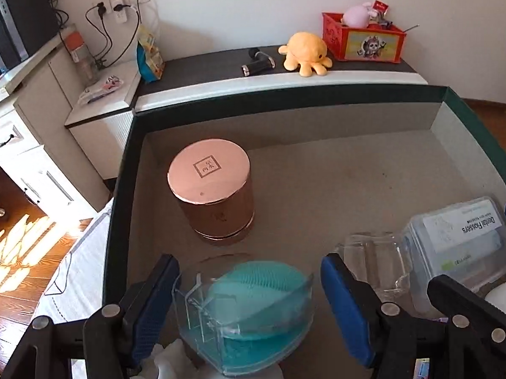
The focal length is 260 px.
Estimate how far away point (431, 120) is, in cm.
21.2
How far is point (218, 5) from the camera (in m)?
0.895
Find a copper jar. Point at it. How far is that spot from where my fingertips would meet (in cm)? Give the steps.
Where the fingertips would meet: at (247, 257), depth ≈ 13.1 cm
Copper jar: at (210, 174), depth ≈ 14.0 cm
Ahead = object depth - fingertip depth = 14.0 - 13.1 = 0.9 cm
Right of the fingertips ≈ -2.0 cm
Down from the fingertips ≈ -4.3 cm
Straight-line distance = sqrt(ahead^2 + right^2 + down^2) = sqrt(0.9^2 + (-2.0)^2 + (-4.3)^2) = 4.8 cm
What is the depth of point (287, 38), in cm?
105.5
